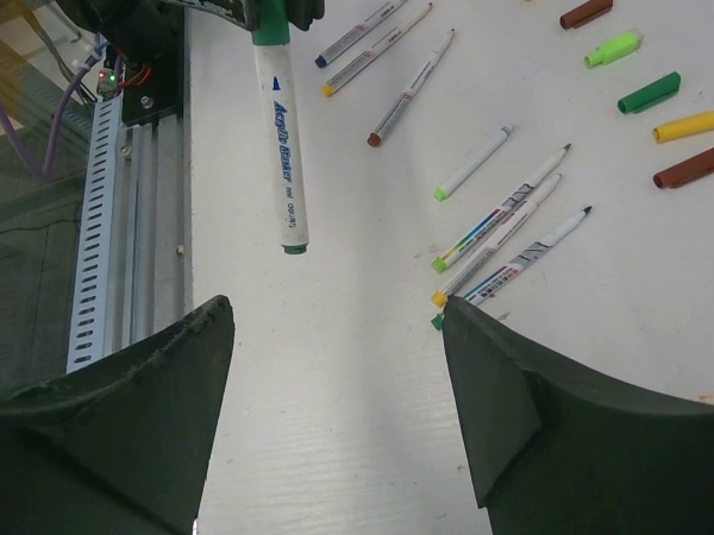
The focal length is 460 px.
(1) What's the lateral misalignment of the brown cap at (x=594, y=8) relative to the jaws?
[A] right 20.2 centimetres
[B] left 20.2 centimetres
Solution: A
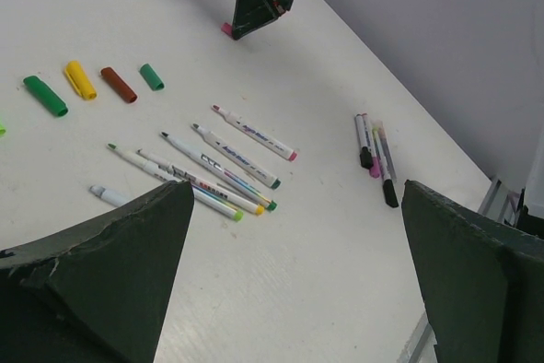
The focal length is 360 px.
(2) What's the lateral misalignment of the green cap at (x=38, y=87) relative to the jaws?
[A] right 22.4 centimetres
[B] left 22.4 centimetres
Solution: B
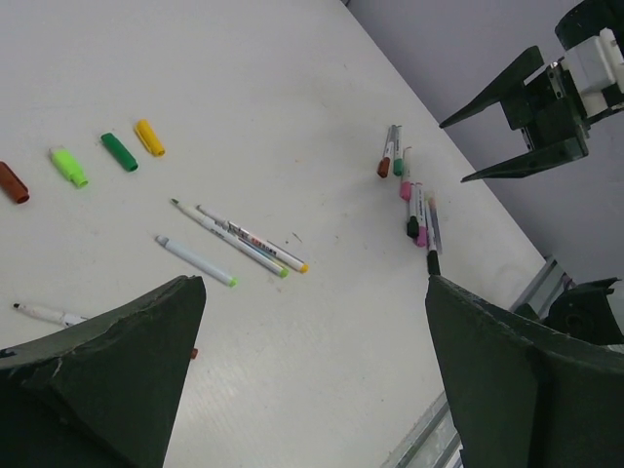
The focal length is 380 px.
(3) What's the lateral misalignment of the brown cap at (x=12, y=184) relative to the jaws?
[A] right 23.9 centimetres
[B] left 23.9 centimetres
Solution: B
